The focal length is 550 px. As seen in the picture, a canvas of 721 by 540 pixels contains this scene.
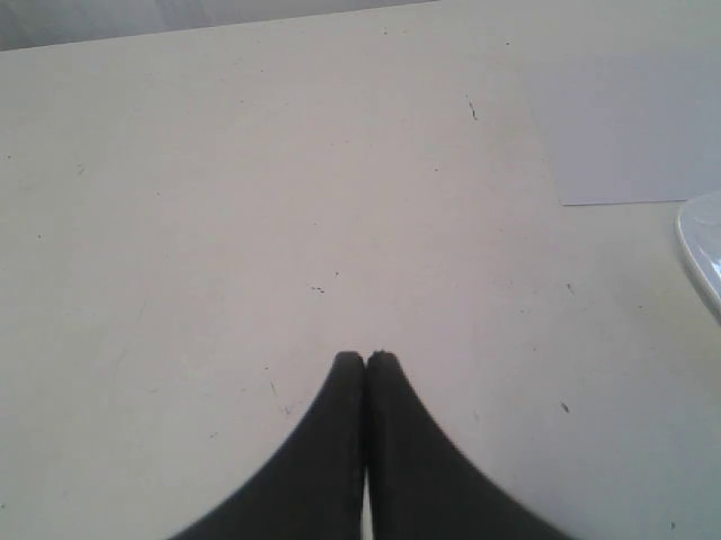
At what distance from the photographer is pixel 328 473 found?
73mm

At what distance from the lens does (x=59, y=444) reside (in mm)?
261

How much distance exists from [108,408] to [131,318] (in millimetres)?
58

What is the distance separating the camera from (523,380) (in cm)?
25.7

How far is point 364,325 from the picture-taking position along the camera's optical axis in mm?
292

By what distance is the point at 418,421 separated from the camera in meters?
0.088

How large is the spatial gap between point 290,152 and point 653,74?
0.301 metres

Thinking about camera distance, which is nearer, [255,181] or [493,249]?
[493,249]

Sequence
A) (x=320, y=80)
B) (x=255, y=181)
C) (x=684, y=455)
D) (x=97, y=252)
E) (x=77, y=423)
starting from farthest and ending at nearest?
(x=320, y=80), (x=255, y=181), (x=97, y=252), (x=77, y=423), (x=684, y=455)

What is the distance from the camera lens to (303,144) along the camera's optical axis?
440 mm

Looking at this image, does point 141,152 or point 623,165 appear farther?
point 141,152

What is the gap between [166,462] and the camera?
0.248 meters

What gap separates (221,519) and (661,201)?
34.6 centimetres

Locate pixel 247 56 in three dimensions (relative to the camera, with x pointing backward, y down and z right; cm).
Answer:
(-58.9, -19.9, -11.8)

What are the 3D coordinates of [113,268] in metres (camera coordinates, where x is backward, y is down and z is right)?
(-0.351, 0.015, -0.154)

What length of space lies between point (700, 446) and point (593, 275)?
10.0 centimetres

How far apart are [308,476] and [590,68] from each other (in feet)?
1.608

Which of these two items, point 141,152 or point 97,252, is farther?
point 141,152

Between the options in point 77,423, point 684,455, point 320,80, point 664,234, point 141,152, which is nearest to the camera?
point 684,455

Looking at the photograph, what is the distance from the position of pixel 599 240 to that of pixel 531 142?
112 millimetres

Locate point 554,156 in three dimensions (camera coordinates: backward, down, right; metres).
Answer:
(-0.386, -0.061, 0.136)

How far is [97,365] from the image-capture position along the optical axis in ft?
0.963

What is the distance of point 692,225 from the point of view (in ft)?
1.010
